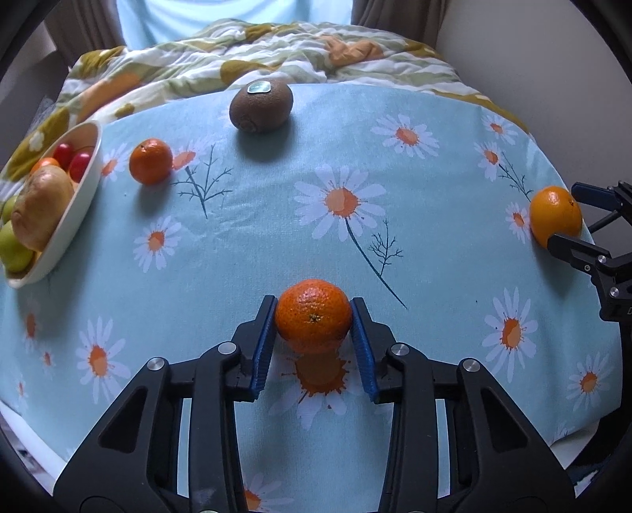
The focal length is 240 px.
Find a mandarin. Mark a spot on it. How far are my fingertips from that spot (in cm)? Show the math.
Where the fingertips would meet: at (314, 304), depth ≈ 13.1 cm
Mandarin: at (312, 316), depth ≈ 9.7 cm
Ahead = object depth - fingertip depth = 9.7 - 13.1 = -3.4 cm
Right of the fingertips ≈ -0.1 cm
Down from the fingertips ≈ -0.4 cm
Total distance = √(ahead² + right² + down²) = √((-3.4)² + (-0.1)² + (-0.4)²) = 3.4 cm
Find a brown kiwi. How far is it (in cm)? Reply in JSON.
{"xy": [262, 105], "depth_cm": 15.7}
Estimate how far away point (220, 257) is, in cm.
13.9
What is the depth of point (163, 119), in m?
0.200
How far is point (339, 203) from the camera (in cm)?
15.7
